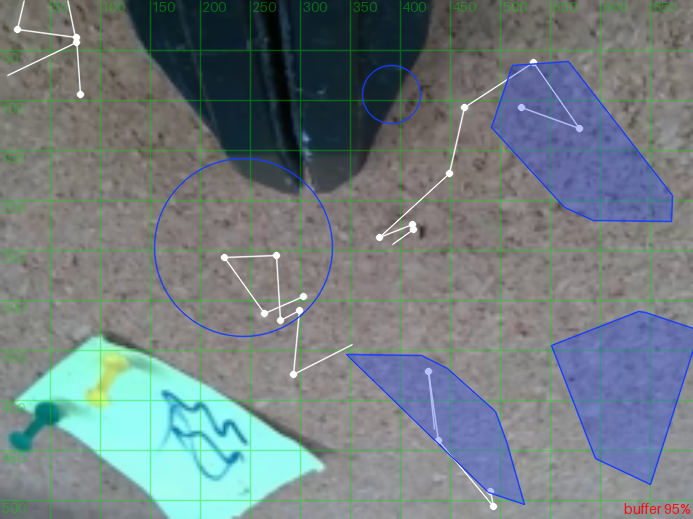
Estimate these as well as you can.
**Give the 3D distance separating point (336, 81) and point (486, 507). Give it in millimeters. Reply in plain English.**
Straight line: 171 millimetres.

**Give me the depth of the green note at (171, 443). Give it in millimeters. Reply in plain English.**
I'd say 185 millimetres.

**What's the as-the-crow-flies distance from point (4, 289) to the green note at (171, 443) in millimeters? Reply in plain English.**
I get 69 millimetres.

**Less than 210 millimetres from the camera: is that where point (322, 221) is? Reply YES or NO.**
YES.

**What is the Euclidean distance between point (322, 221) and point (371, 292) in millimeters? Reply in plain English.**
They're about 22 millimetres apart.

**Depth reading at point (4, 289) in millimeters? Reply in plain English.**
It's about 146 millimetres away.

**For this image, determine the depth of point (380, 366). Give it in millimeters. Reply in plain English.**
Roughly 152 millimetres from the viewpoint.

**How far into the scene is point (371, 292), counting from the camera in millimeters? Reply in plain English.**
134 millimetres, roughly.

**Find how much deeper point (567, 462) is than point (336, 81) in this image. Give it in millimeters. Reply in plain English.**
Roughly 104 millimetres.

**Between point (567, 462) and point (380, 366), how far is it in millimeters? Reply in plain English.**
That's roughly 68 millimetres.

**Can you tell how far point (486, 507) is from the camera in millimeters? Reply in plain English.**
Around 199 millimetres.

